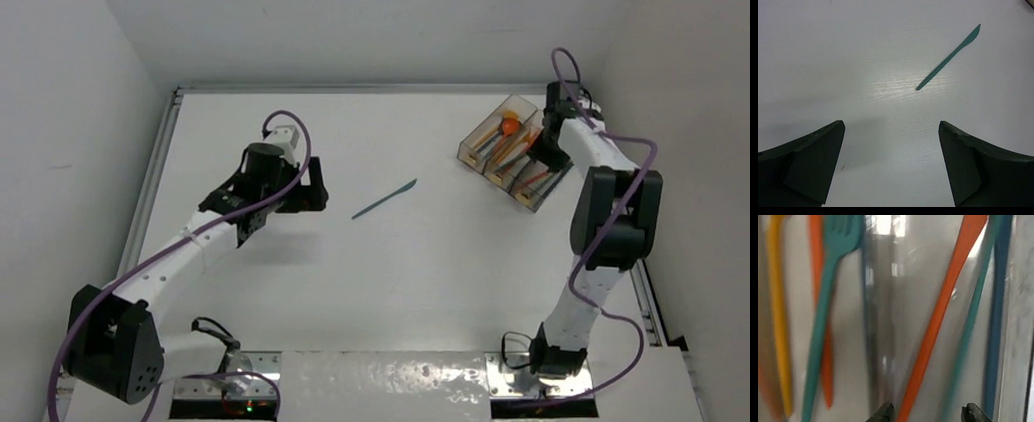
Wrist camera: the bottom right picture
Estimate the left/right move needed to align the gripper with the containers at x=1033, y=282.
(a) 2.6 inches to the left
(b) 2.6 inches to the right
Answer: b
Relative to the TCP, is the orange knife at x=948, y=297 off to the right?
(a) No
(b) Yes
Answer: b
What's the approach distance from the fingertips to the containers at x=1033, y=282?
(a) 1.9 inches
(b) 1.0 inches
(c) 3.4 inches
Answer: c
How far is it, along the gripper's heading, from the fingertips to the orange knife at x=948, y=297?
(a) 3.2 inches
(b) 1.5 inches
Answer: a
